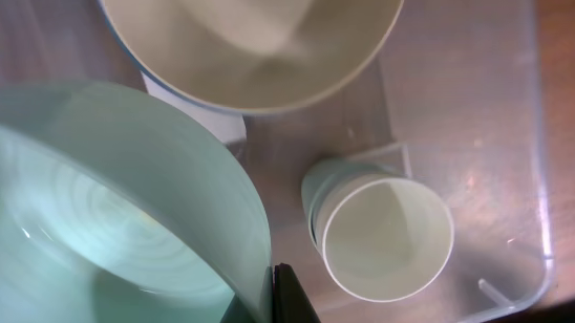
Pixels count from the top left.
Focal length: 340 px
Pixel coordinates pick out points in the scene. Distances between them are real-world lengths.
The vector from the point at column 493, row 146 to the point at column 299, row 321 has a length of 35 cm.
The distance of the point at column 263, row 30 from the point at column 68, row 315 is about 23 cm.
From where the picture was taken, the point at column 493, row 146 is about 35 cm away.
